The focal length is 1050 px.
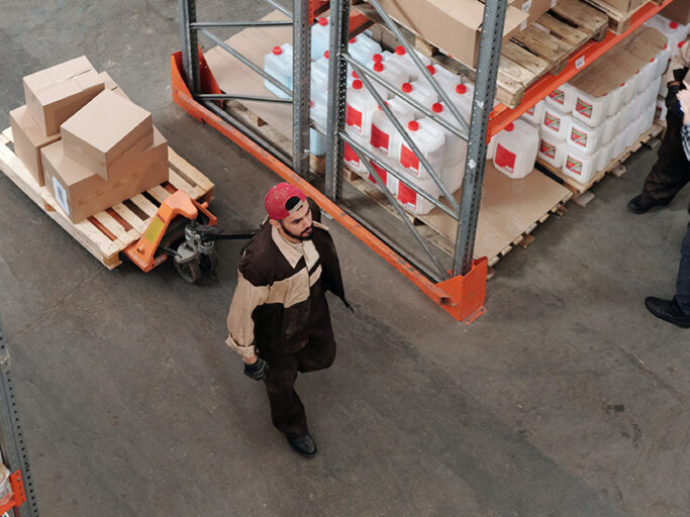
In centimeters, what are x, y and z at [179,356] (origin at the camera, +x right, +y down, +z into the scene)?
(-107, 64, 675)

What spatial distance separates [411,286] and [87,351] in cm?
223

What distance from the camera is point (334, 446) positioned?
637cm

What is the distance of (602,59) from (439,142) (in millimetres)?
1517

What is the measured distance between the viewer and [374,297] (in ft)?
23.5

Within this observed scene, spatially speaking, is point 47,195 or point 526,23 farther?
point 47,195

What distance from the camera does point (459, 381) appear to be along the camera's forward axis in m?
6.70

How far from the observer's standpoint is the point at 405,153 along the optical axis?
22.9 feet

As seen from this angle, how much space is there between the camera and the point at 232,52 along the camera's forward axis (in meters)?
7.82

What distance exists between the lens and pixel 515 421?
257 inches

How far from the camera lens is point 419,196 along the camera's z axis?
23.7 feet

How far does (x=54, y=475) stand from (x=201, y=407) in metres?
0.97

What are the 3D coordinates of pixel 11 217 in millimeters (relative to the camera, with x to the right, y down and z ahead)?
(-2419, -297, 7532)

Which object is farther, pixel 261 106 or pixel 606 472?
pixel 261 106

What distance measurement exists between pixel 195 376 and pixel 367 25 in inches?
99.2

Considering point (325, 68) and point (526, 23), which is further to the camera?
point (325, 68)

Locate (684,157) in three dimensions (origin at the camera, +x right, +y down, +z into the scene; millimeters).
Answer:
(2377, -711, 7407)

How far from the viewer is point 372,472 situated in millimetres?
6257

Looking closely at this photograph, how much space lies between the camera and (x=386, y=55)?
709cm

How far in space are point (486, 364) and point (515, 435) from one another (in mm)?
552

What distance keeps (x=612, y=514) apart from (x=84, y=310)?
3.60 m
